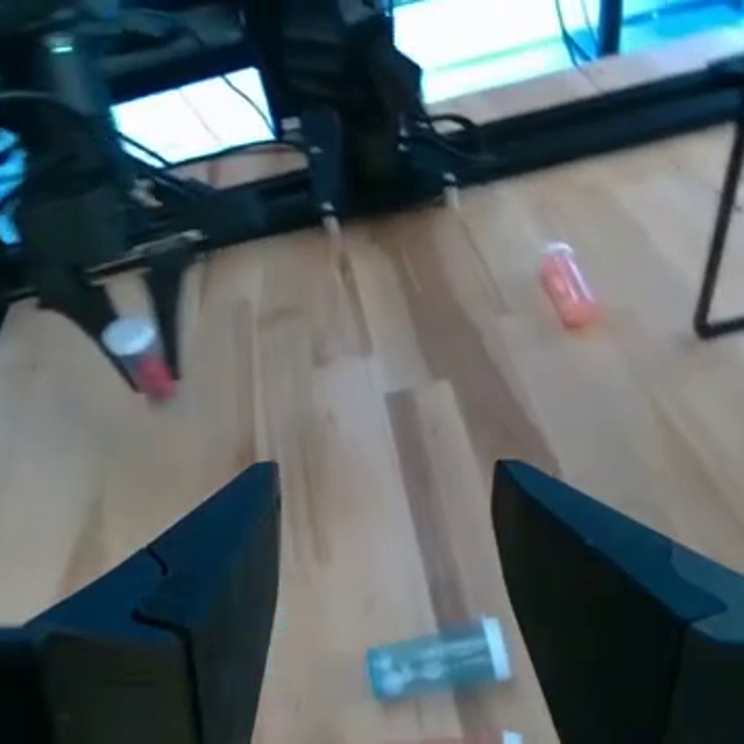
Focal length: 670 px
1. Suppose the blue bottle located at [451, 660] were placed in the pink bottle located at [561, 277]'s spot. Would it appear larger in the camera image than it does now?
no
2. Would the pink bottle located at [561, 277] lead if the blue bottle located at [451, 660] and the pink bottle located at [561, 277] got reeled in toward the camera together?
no
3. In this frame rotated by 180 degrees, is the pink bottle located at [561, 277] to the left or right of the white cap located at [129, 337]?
left
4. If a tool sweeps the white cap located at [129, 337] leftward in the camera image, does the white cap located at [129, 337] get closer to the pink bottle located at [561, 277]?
no
